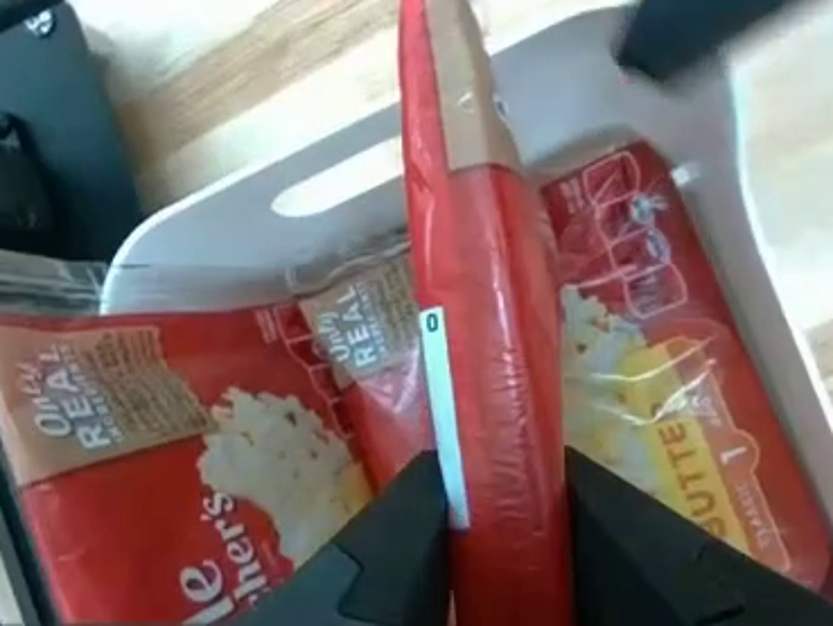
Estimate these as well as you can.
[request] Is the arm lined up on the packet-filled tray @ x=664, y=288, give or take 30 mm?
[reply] No
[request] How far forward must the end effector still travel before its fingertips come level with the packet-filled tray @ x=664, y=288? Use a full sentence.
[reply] Counting only the direction the gripper points, the packet-filled tray @ x=664, y=288 is ahead of the jaw tips by 8.7 cm.
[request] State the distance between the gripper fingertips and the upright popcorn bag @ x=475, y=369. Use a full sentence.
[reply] The Euclidean distance from the gripper fingertips to the upright popcorn bag @ x=475, y=369 is 2.7 cm.
